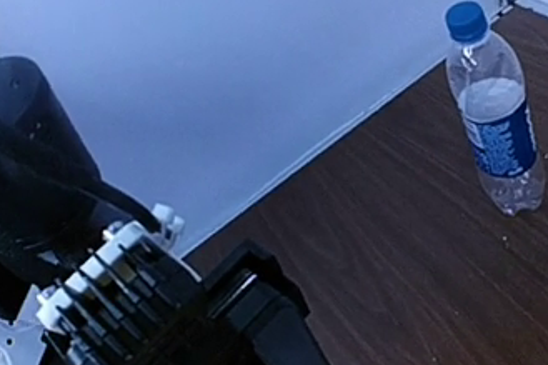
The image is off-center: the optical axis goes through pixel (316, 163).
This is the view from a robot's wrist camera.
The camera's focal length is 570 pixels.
Prompt: pos of the blue-capped bottle relative to cam, x right, y down, z forward, in millimetres
Response: (137, -63, 436)

